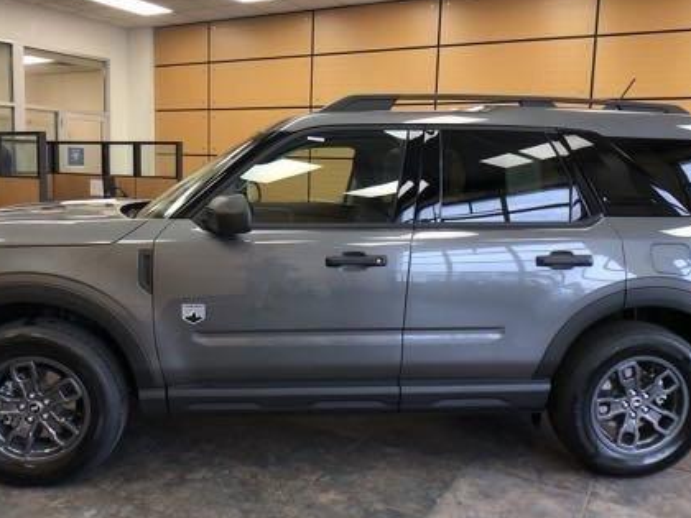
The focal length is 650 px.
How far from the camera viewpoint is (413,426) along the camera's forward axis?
336cm

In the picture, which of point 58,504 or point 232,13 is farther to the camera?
point 232,13

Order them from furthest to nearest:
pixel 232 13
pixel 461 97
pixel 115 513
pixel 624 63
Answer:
pixel 232 13 > pixel 624 63 > pixel 461 97 > pixel 115 513

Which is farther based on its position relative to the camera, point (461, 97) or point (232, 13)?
point (232, 13)

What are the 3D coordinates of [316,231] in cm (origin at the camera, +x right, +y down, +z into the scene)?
(-12, -11, 259)

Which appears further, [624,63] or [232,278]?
[624,63]

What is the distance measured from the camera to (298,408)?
267 cm

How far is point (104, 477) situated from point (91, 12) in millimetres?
8533

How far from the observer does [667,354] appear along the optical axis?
280cm

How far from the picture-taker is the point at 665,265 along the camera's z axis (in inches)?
108

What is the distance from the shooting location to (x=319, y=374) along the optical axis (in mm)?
2628

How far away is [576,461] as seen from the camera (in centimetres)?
302

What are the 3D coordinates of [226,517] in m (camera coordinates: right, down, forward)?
(-0.45, 0.97, 2.43)

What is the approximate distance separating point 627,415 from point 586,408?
0.76 feet

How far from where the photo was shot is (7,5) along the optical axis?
8901mm

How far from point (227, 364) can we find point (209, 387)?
14cm

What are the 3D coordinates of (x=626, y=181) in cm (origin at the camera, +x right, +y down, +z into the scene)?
(118, -32, 280)

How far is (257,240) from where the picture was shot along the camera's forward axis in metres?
2.54

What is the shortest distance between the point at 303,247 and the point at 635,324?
1.47 meters

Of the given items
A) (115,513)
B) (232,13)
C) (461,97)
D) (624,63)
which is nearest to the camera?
(115,513)

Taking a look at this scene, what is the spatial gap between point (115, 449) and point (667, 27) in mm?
6811

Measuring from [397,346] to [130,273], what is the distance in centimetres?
109

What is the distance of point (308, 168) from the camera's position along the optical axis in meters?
2.77
